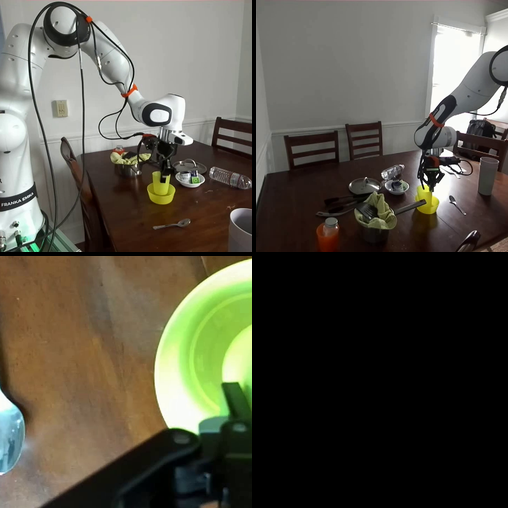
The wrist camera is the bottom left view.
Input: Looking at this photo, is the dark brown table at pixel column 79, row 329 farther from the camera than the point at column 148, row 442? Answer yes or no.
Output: Yes
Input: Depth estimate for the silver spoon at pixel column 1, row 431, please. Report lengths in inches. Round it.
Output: 11 in
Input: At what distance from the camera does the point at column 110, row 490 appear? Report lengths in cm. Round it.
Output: 10 cm
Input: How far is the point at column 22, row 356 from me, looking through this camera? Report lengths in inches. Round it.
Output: 11 in
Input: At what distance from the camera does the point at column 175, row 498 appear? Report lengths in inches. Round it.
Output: 5 in
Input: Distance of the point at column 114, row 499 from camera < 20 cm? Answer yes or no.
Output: Yes
